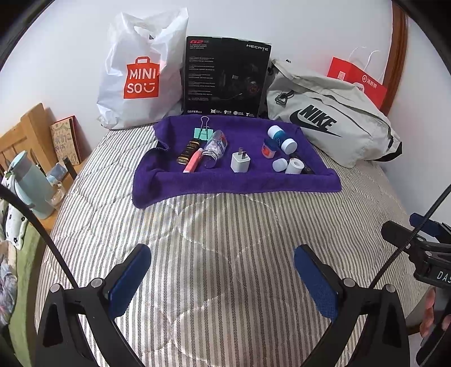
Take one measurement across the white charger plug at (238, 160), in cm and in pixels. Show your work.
True size: about 3.3 cm
Opposite edges: (231, 159), (250, 162)
Apparent size = sqrt((250 - 231)^2 + (162 - 159)^2) = 19 px
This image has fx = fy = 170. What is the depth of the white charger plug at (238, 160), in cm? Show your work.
Depth = focal length * true size / apparent size = 170 * 3.3 / 19 = 29.5 cm
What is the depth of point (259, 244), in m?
0.229
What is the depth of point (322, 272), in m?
0.074
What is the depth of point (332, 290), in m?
0.060
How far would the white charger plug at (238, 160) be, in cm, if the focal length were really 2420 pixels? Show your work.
Depth = focal length * true size / apparent size = 2420 * 3.3 / 19 = 420.3 cm
